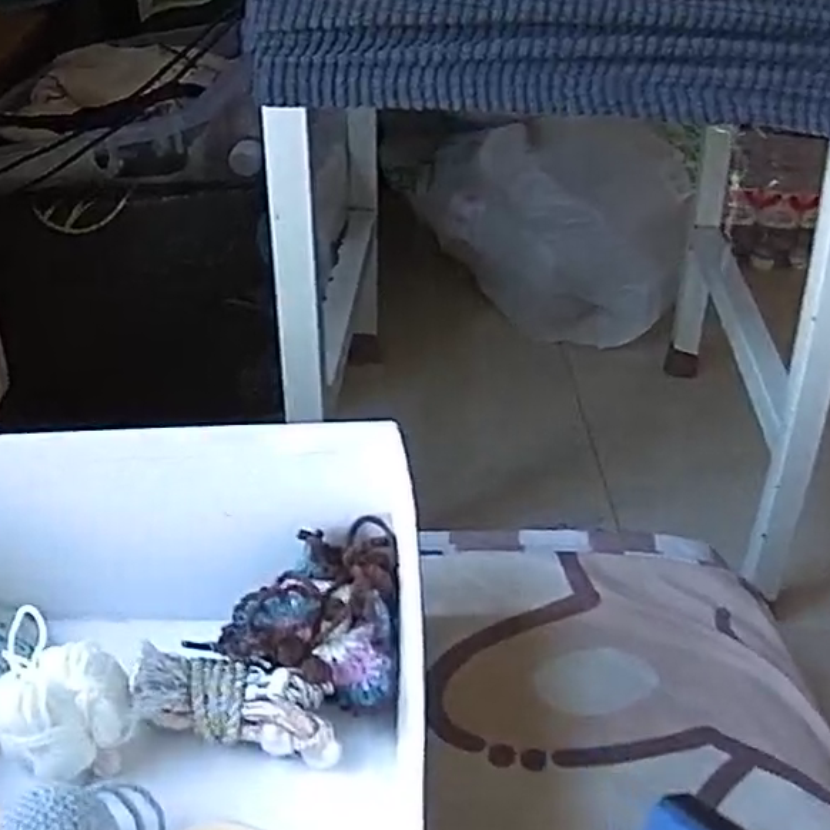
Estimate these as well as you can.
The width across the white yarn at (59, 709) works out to 0.06 meters.
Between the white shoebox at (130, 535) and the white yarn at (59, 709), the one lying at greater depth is the white shoebox.
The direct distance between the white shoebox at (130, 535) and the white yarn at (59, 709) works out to 0.11 meters.
